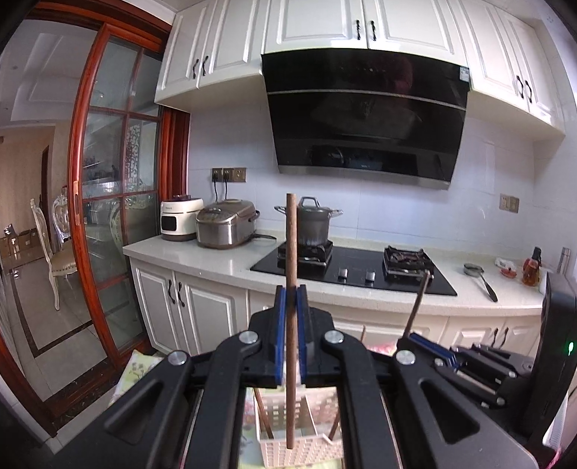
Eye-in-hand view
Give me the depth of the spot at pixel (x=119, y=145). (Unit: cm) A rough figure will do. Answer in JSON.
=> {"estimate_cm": 102}
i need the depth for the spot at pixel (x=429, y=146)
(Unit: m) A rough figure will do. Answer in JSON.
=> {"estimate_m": 0.85}
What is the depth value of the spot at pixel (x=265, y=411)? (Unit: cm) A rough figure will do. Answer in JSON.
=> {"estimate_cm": 25}
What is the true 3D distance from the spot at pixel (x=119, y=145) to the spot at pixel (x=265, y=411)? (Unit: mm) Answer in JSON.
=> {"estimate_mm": 1461}
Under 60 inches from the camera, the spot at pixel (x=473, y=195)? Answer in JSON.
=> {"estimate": true}
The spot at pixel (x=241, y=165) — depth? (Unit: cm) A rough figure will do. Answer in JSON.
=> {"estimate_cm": 135}
